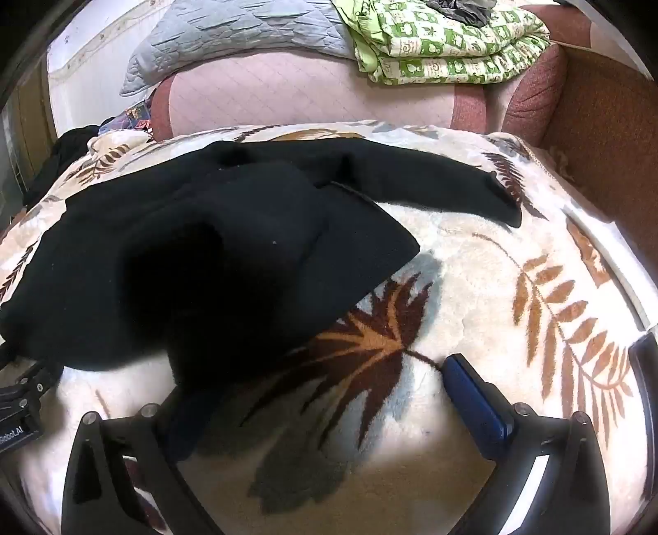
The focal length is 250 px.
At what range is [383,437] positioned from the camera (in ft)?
0.285

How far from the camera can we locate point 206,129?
42.5 cm

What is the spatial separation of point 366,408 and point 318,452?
27 mm

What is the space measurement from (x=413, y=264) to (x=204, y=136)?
421mm

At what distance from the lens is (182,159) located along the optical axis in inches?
7.16

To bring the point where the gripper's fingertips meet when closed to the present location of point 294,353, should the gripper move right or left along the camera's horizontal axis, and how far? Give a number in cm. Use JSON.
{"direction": "left", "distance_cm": 2.0}

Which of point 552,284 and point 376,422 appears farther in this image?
point 552,284

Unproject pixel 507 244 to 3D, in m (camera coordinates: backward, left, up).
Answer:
(-0.160, -0.131, 0.030)

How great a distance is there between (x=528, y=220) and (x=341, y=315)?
0.205m

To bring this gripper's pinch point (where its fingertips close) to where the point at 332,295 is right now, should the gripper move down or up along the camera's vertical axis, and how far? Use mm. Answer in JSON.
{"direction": "up", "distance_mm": 31}

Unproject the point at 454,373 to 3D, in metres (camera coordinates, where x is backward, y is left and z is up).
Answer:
(-0.095, -0.051, -0.038)

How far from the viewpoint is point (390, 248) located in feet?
0.457

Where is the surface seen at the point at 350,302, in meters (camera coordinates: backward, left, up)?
(-0.121, -0.007, -0.009)

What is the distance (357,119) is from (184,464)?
0.535 m

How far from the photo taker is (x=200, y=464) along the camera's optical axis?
7.5cm

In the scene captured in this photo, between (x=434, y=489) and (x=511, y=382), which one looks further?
(x=511, y=382)

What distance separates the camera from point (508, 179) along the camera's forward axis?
0.807 ft

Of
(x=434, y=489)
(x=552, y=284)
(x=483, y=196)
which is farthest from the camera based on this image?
(x=483, y=196)

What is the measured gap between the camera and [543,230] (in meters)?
0.178

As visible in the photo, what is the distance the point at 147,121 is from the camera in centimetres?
41.6

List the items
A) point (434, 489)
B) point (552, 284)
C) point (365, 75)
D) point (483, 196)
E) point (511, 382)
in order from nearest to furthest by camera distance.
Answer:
point (434, 489)
point (511, 382)
point (552, 284)
point (483, 196)
point (365, 75)

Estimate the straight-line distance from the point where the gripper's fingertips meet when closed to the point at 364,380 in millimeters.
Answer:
28

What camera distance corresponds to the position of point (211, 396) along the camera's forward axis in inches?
3.41

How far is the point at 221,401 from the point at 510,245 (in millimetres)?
213

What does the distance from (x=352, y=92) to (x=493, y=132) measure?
0.317m

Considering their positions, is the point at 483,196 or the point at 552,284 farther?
the point at 483,196

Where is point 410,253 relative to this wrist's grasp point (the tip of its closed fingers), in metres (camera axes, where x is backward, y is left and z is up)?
(-0.014, -0.043, 0.054)
